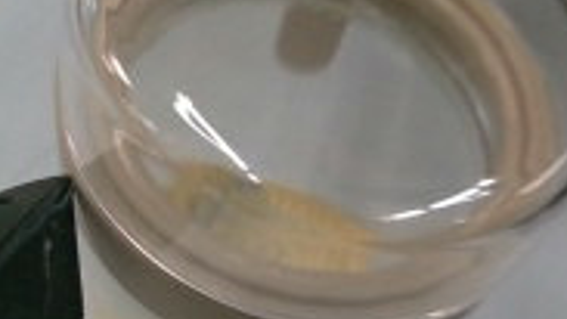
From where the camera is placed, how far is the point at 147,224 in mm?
82

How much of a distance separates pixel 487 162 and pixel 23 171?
142 mm

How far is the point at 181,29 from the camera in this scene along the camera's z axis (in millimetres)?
100

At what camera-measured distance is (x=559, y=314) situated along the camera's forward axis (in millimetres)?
202

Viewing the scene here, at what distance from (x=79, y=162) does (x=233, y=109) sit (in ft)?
0.085

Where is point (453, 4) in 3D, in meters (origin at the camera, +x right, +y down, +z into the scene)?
(0.027, -0.024, 0.107)

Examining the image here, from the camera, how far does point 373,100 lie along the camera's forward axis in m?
0.106

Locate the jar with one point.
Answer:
[320, 159]

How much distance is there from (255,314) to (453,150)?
37mm

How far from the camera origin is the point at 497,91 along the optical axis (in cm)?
9.9

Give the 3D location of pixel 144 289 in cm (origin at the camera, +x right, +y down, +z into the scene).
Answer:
(-1.7, 1.6, 8.3)

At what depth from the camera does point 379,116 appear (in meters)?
0.105

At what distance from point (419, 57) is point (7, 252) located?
0.067 metres

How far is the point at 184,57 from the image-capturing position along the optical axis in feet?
0.326

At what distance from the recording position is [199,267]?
0.082 m
